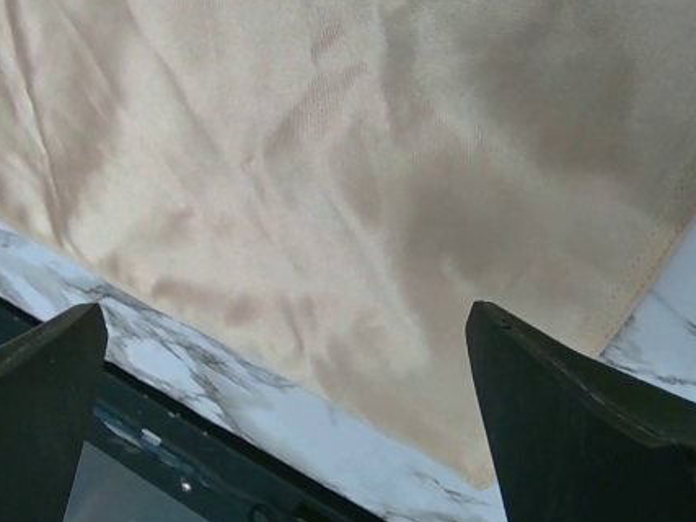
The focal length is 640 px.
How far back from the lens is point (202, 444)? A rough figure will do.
0.41 meters

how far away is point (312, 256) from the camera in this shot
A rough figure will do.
0.24 meters

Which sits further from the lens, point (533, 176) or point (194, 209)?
Point (194, 209)

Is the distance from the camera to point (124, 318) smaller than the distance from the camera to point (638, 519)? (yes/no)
No

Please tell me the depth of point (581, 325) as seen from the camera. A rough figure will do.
0.20 meters

